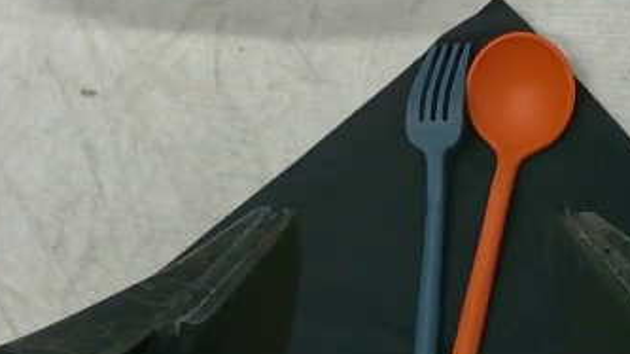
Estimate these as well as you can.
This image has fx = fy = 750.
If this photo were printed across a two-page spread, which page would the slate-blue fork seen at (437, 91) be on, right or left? right
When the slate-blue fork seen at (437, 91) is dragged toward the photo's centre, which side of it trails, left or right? right
